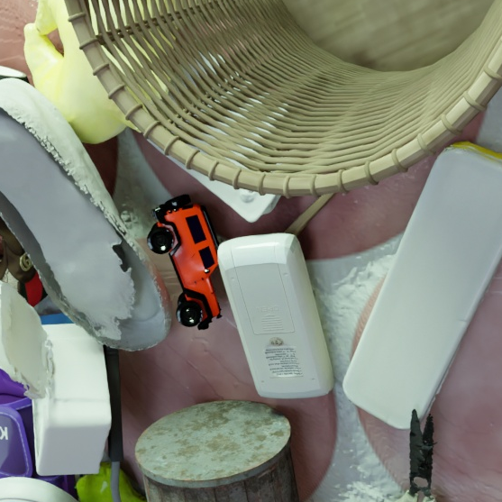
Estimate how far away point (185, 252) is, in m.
0.603
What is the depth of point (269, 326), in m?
0.600
